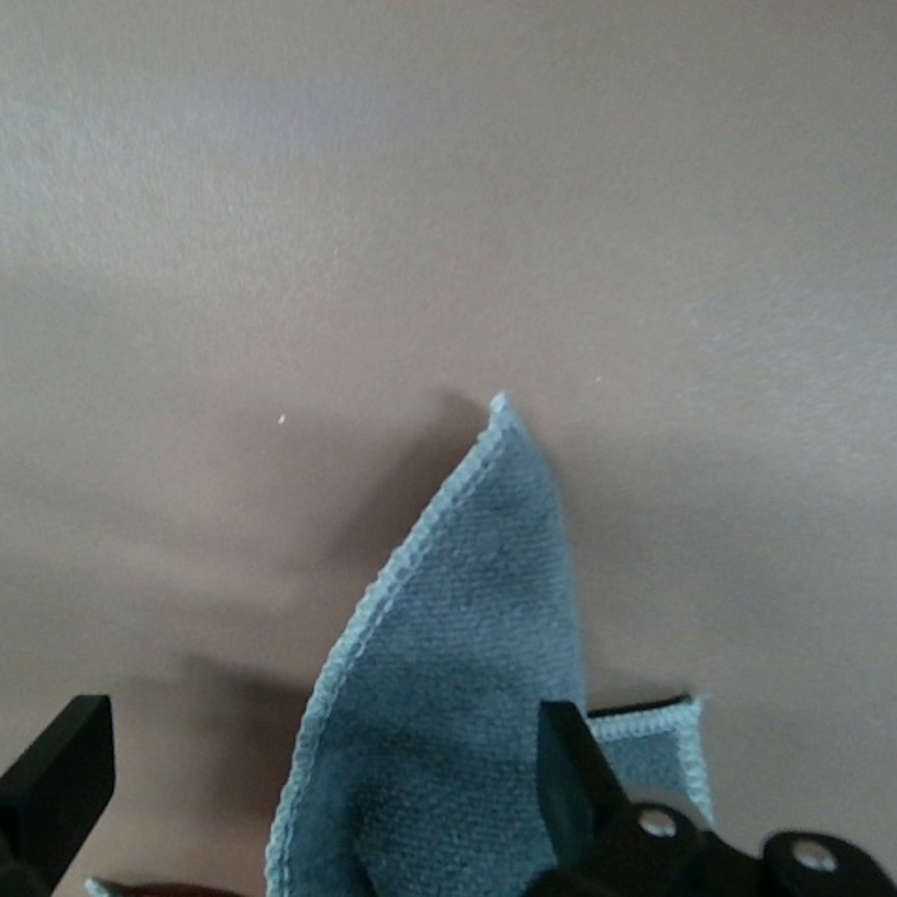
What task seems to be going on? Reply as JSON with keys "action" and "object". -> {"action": "grasping or handling", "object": "blue cloth"}
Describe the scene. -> A blue cloth with lighter stitched edging sits on a smooth, brownish-grey surface, with one corner pointing up the image. Black gripper fingers reach in from the bottom left and bottom right. Soft shadows fall on the surface beside the cloth.
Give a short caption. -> Blue cloth between black gripper fingers
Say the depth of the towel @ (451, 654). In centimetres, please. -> The camera is 16.4 cm from the towel @ (451, 654).
